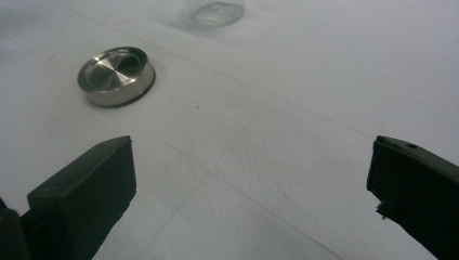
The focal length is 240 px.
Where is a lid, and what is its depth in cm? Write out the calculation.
Pixel: (116, 74)
Endpoints: (86, 92), (148, 61)
Span in the image = √((148 - 86)² + (92 - 61)²) = 69 px
Physical span ≈ 6.5 cm
Distance = focal length × physical span / span in the image = 240 × 6.5 / 69 = 22.6 cm
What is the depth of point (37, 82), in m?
0.263
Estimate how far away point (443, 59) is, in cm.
22.6
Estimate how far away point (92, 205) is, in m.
0.064
